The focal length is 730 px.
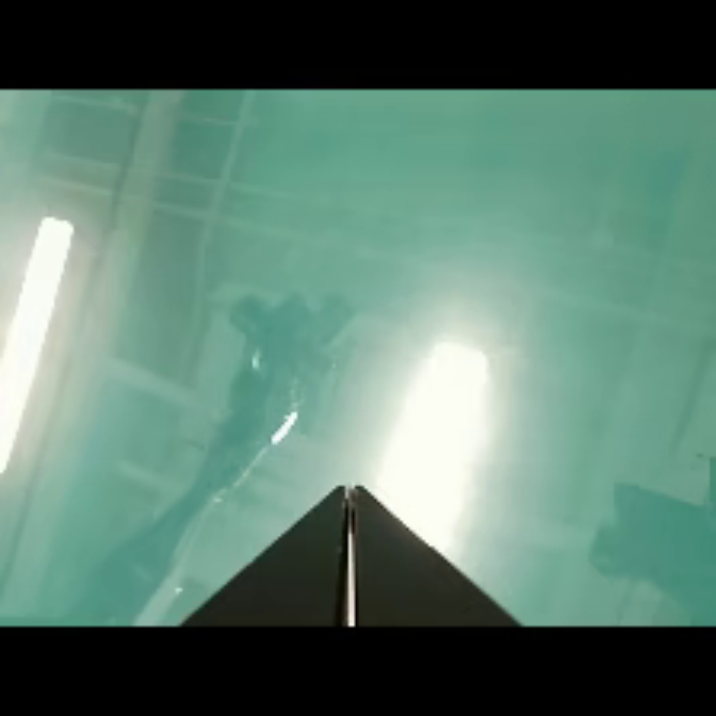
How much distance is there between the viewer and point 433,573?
119 mm

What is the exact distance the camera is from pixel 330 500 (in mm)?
157

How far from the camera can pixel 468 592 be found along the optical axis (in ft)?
0.368

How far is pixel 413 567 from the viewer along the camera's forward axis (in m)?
0.121

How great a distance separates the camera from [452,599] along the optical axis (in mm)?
110

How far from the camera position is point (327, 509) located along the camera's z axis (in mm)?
151

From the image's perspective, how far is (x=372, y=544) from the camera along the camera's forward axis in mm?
132

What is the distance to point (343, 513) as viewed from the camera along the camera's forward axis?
5.86 inches
